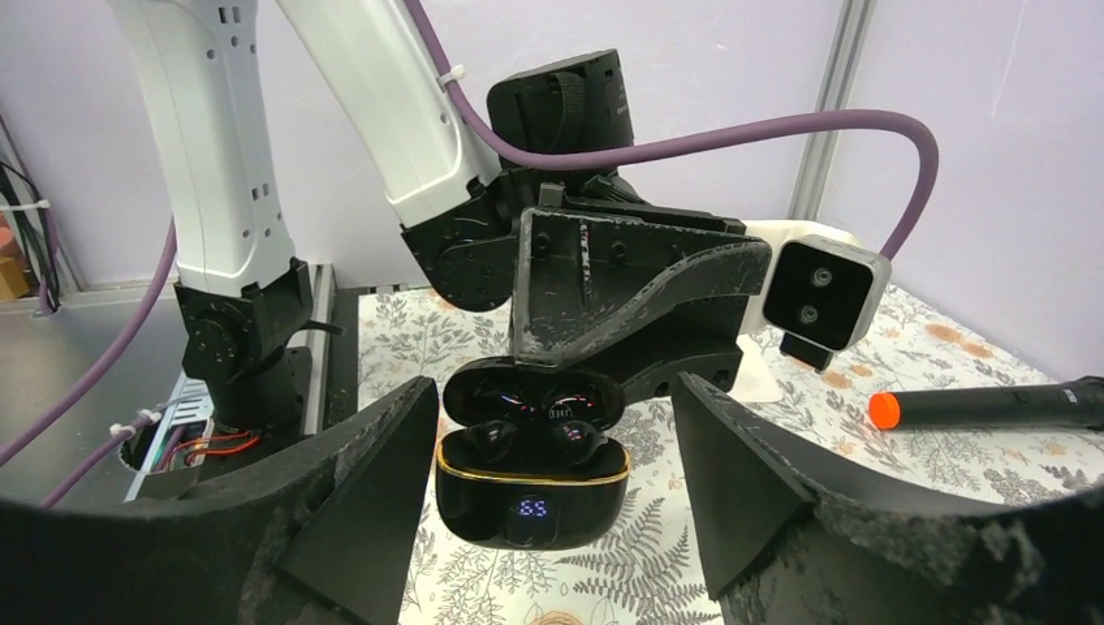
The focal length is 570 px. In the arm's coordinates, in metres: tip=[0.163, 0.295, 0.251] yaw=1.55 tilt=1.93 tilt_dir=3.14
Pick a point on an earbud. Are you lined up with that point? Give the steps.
Earbud: at (577, 439)
Where the gripper would land if lowered vertically: (552, 427)
Offset right in the image: about 0.007 m
Offset up in the image: about -0.004 m
Image right, in the arm's axes = (cos(yaw), sin(yaw)) = (cos(1.55), sin(1.55)) = (0.021, 1.000)
Image up, in the arm's axes = (-sin(yaw), cos(yaw)) = (-1.000, 0.021)
Move = offset right * image right + offset up * image up = 0.007 * (0.021, 1.000) + (-0.004) * (-1.000, 0.021) = (0.004, 0.007) m
Target = tip + move = (0.163, 0.295) + (0.004, 0.007) = (0.167, 0.302) m
Distance to move = sqrt(0.004^2 + 0.007^2) = 0.008 m
Lined up (within 0.02 m)? 0.008 < 0.02, so yes
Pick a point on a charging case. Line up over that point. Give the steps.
Charging case: at (526, 501)
Where the gripper would land if lowered vertically: (552, 427)
Offset right in the image: about -0.006 m
Offset up in the image: about -0.015 m
Image right, in the arm's axes = (cos(yaw), sin(yaw)) = (cos(1.55), sin(1.55)) = (0.021, 1.000)
Image up, in the arm's axes = (-sin(yaw), cos(yaw)) = (-1.000, 0.021)
Move = offset right * image right + offset up * image up = -0.006 * (0.021, 1.000) + (-0.015) * (-1.000, 0.021) = (0.015, -0.006) m
Target = tip + move = (0.163, 0.295) + (0.015, -0.006) = (0.178, 0.289) m
Distance to move = sqrt(0.015^2 + (-0.006)^2) = 0.016 m
Lined up already (within 0.02 m)? 0.016 < 0.02, so yes
